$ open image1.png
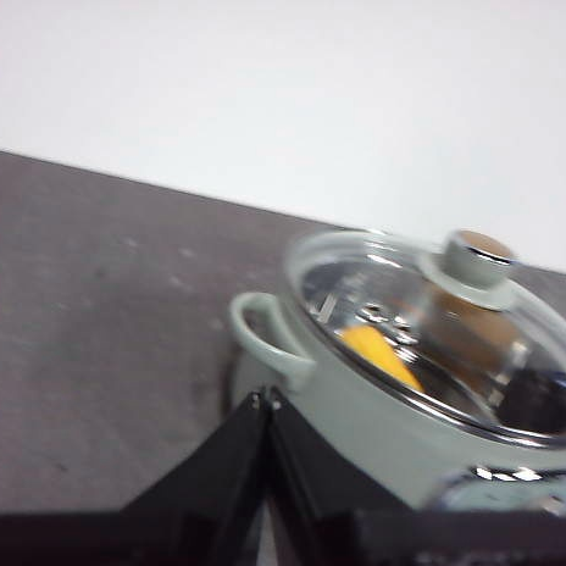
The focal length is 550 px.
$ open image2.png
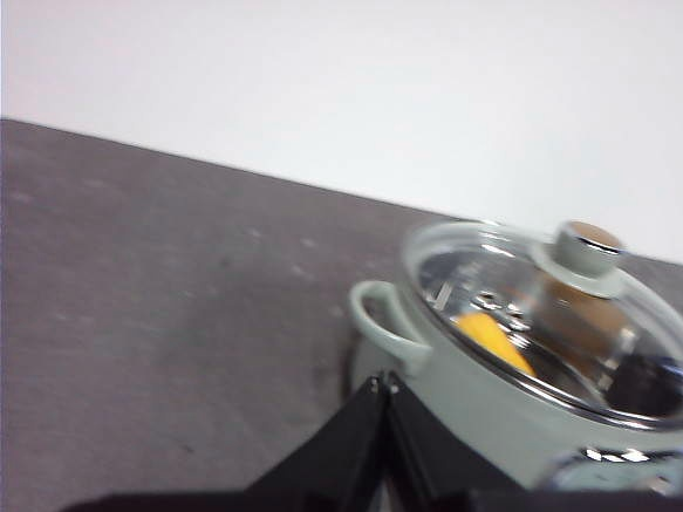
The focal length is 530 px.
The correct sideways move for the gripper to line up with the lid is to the right.
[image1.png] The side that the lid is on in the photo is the right.
